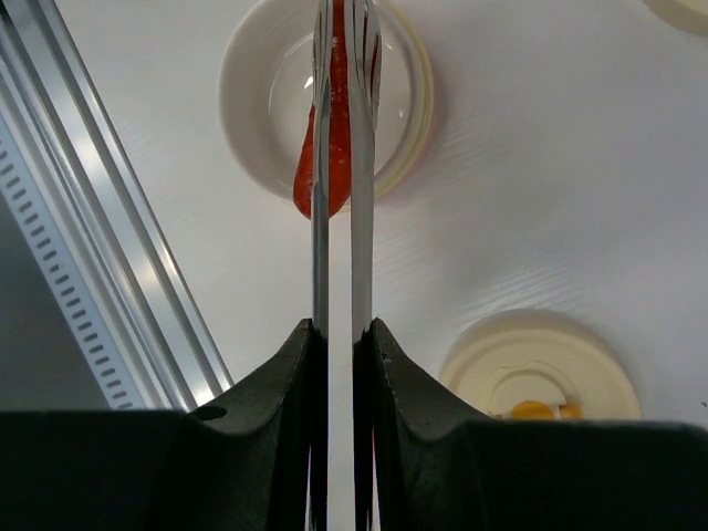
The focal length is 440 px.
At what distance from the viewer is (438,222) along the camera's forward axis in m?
0.266

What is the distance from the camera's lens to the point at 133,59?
0.303 metres

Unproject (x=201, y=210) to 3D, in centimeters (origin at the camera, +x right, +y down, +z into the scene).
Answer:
(-11.0, -4.2, 31.3)

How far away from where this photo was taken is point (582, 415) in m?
0.251

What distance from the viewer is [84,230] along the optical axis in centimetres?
34.2

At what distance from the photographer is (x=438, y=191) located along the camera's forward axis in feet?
0.860

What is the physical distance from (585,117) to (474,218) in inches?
3.11

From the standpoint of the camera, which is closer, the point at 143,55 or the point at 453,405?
the point at 453,405

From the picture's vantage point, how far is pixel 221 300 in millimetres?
325

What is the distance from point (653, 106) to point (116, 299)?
1.259 feet

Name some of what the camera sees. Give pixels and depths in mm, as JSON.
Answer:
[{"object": "aluminium rail", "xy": [100, 254], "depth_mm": 347}, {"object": "open cream lunch box bowl", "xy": [250, 77], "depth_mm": 233}]

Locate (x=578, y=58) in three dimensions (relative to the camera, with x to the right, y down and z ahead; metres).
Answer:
(0.119, -0.112, 0.227)

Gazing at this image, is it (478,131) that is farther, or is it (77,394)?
(77,394)

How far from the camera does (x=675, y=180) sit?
8.89 inches

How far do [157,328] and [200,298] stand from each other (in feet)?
0.171

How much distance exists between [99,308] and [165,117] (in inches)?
6.64

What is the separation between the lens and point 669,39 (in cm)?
21.4

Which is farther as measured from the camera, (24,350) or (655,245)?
(24,350)
